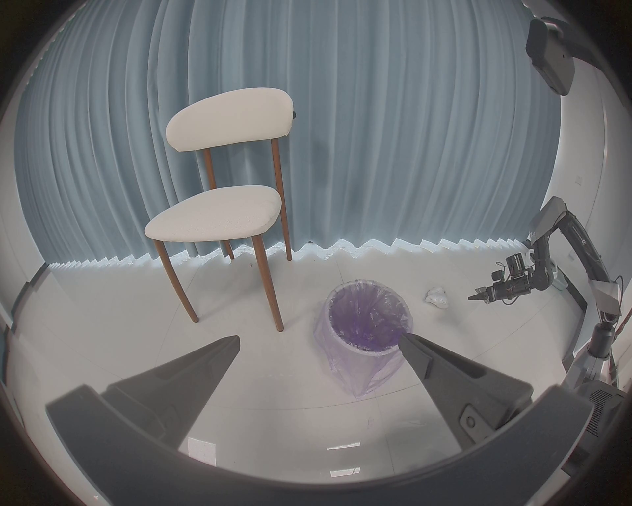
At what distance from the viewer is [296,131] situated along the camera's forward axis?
614 millimetres

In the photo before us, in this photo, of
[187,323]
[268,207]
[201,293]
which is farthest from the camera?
[201,293]

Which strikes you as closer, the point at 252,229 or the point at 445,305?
the point at 252,229

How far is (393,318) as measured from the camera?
42.5 centimetres

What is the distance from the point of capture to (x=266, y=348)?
0.554 m

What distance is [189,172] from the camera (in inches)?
25.32

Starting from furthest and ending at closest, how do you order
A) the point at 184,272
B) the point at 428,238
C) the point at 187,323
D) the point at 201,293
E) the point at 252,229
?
1. the point at 428,238
2. the point at 184,272
3. the point at 201,293
4. the point at 187,323
5. the point at 252,229

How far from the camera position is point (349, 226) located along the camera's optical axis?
97.6cm

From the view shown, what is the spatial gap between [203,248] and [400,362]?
41.69 inches

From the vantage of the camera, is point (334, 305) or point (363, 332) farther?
point (363, 332)

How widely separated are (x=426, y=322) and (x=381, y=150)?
0.806 metres

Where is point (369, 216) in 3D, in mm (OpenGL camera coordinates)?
(300, 210, -914)

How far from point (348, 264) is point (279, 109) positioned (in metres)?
0.774

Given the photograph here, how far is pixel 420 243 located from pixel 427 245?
0.138 metres

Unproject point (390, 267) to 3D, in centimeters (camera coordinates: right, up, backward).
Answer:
(42.3, -7.8, -91.4)

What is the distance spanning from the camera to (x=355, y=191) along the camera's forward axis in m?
0.847

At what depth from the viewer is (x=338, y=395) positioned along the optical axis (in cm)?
43.3

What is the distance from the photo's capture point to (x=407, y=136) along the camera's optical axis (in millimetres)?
673

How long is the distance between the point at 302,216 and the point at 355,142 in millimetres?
455

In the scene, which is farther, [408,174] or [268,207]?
[408,174]

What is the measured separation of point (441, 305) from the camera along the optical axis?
0.652 m

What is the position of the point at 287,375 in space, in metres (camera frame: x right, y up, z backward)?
(-0.091, -0.397, -0.480)

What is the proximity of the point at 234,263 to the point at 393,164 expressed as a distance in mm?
1022
